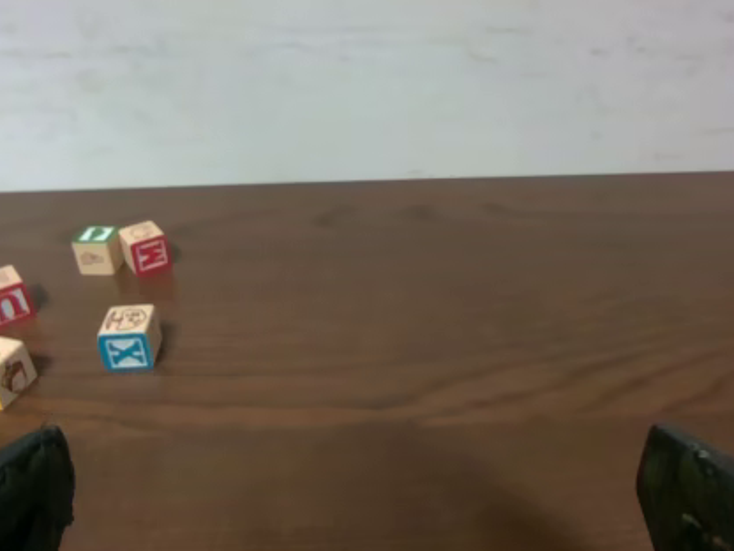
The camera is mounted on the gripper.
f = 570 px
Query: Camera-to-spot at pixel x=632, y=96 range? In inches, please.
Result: 23.0 inches.
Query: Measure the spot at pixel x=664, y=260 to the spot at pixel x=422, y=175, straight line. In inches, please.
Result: 9.7 inches.
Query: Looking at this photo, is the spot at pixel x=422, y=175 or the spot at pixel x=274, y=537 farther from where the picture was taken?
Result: The spot at pixel x=422, y=175.
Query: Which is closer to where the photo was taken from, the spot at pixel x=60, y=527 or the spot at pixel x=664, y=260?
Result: The spot at pixel x=60, y=527.
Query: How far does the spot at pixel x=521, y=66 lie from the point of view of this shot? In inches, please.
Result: 22.0 inches.
